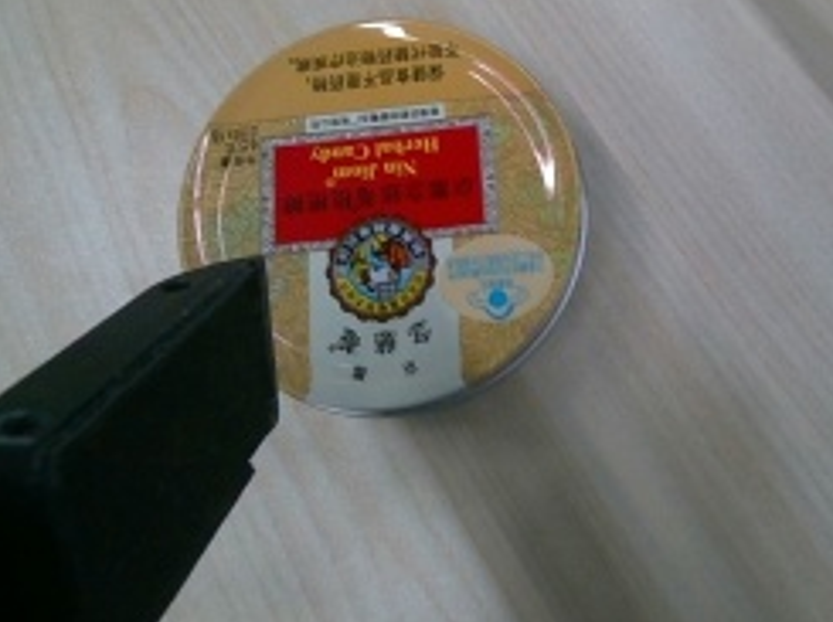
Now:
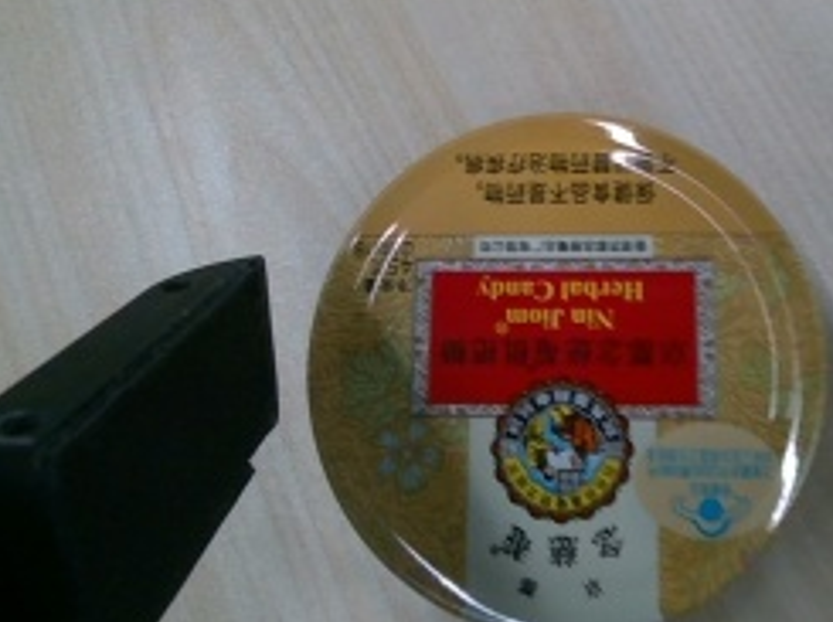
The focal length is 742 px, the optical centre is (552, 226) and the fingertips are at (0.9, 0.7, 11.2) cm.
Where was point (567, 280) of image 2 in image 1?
[379, 142]
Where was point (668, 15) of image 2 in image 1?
out of view
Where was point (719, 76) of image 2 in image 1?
out of view
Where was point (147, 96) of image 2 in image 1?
[47, 60]
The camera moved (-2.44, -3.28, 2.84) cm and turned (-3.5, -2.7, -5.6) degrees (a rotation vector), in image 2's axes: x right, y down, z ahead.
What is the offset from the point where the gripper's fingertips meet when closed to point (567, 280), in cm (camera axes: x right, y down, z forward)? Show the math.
In image 1: (379, 142)
Lens distortion: small
Without the rotation = (379, 142) rotated by (3.5, 2.7, 5.6) degrees = (425, 82)
Parallax in y = 82 - 280 = -198 px
Pixels from centre = 82 - 226 = -144 px
Depth = (focal length * move down - pixels from centre * move ahead) / parallax = (742 * (-3.28) - (-144) * 2.84) / (-198) = (-2433.76 - (-408.96)) / (-198) = -2024.8 / (-198) = 10.2 cm
Right of the camera = (x - centre x) * depth / focal length = (567 - 552) * 10.2 / 742 = 0.2 cm
Down from the camera = (y - centre y) * depth / focal length = (280 - 226) * 10.2 / 742 = 0.7 cm
From the fingertips = (right, down, depth) - fingertips = (0.2, 0.7, 10.2) - (0.9, 0.7, 11.2) = (-0.7, 0.0, -1.0) cm
Would the fingertips close on that exact spot? yes
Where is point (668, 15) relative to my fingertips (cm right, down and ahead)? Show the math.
In image 1: out of view, so can't triangulate
Depth by eye ≈ 13.2 cm
Right of the camera = (x - centre x) * depth / focal length = (668 - 552) * 13.2 / 742 = 2.1 cm
Down from the camera = (y - centre y) * depth / focal length = (15 - 226) * 13.2 / 742 = -3.8 cm
From the fingertips = (right, down, depth) - fingertips = (2.1, -3.8, 13.2) - (0.9, 0.7, 11.2) = (1.2, -4.5, 2.0) cm
Would the fingertips close on that exact spot? no
